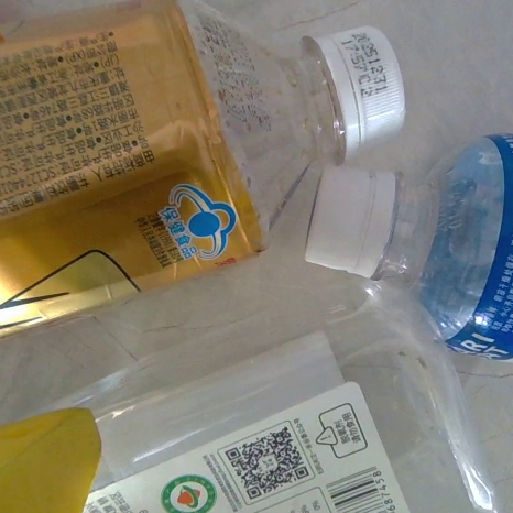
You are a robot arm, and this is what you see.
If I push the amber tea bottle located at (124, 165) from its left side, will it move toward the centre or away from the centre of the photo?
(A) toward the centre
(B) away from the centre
(A)

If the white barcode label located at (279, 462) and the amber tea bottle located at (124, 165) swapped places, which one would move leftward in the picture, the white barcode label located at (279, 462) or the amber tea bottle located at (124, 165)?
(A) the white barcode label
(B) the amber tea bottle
(A)

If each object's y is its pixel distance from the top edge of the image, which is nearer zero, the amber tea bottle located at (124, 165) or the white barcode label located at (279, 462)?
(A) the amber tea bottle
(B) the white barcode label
(A)

